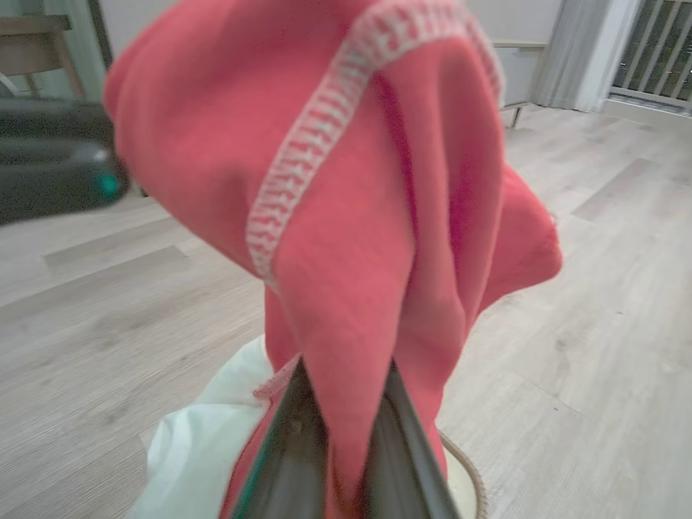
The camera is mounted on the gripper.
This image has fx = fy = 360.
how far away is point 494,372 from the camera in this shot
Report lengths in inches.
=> 30.3 inches.
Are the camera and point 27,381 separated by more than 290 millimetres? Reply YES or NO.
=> YES.
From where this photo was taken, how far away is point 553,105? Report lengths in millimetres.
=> 3423 millimetres.
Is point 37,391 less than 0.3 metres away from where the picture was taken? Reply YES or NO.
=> NO.
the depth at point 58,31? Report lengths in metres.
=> 0.997 metres.
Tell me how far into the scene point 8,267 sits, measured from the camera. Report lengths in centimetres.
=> 100.0 centimetres.
